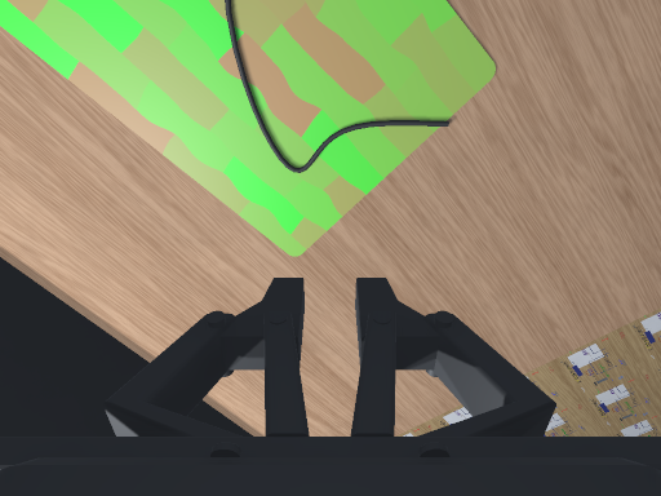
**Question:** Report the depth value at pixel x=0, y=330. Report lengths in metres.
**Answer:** 0.509 m

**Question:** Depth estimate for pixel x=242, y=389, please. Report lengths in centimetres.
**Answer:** 56.1 cm

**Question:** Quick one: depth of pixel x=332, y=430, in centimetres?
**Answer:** 60.3 cm

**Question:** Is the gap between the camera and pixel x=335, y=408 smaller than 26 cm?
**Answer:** no

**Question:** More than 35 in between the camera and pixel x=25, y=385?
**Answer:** no

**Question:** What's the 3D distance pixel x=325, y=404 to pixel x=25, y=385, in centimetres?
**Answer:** 37.3 cm

